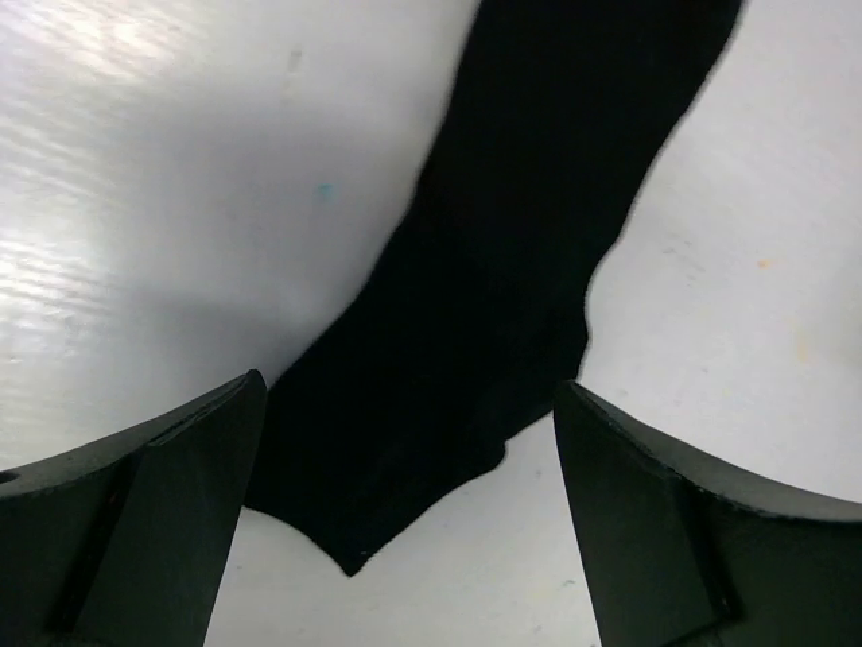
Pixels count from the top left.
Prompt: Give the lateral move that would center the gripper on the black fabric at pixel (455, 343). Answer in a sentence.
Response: That's 1.5 centimeters right.

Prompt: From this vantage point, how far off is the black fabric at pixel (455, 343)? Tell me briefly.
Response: Somewhere near 19.3 centimeters.

